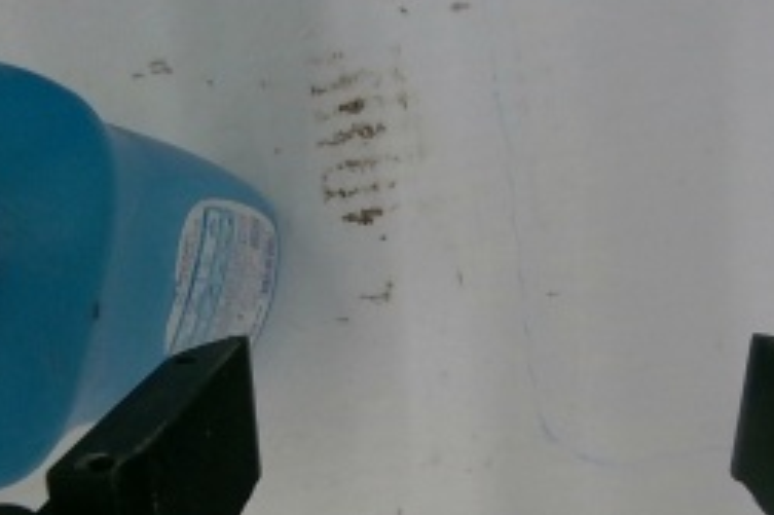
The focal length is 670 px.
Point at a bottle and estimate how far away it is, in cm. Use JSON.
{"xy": [23, 251], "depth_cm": 11.4}
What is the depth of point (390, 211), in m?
0.276
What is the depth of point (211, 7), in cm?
27.1
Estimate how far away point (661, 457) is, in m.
0.284
